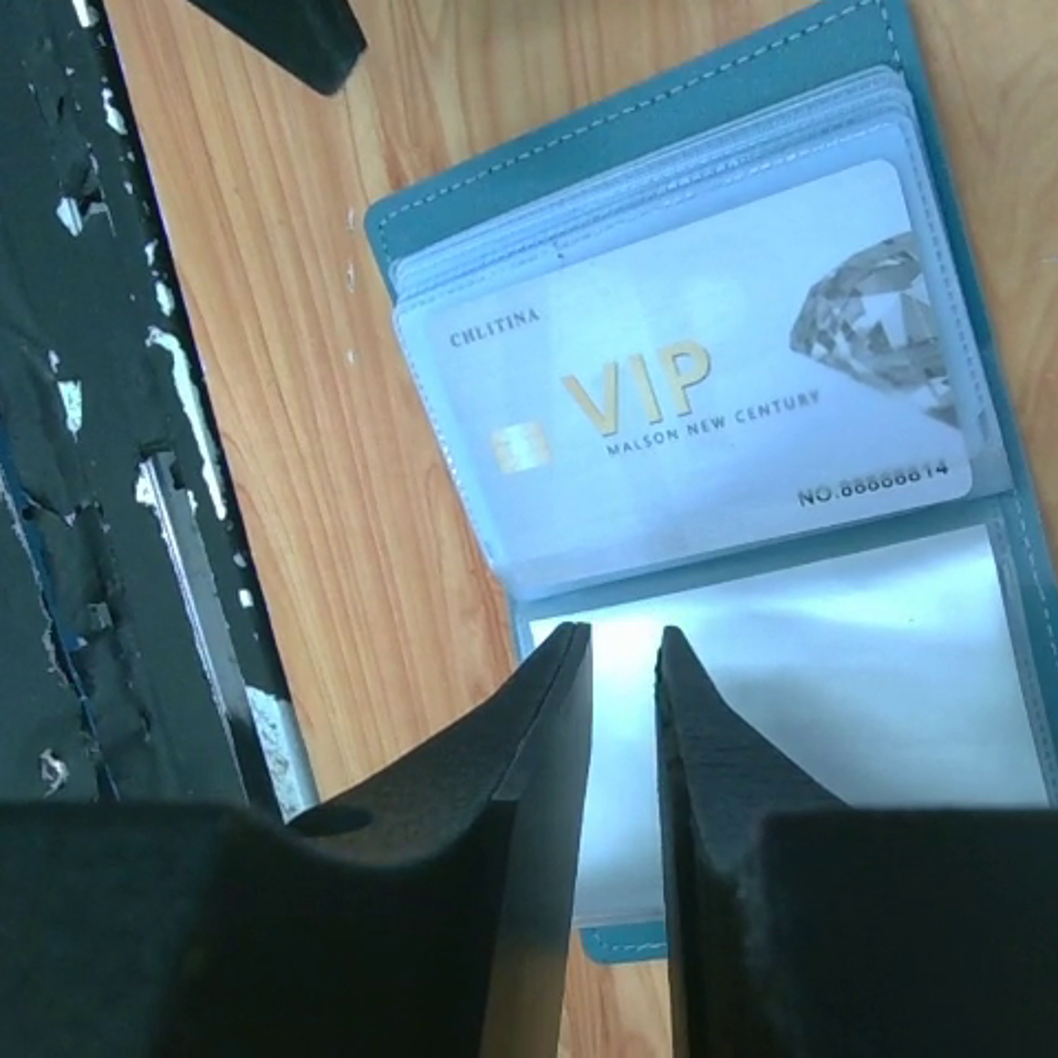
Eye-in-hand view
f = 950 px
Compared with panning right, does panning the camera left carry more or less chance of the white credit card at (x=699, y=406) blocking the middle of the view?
less
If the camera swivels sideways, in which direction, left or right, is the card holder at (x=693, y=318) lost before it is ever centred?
left
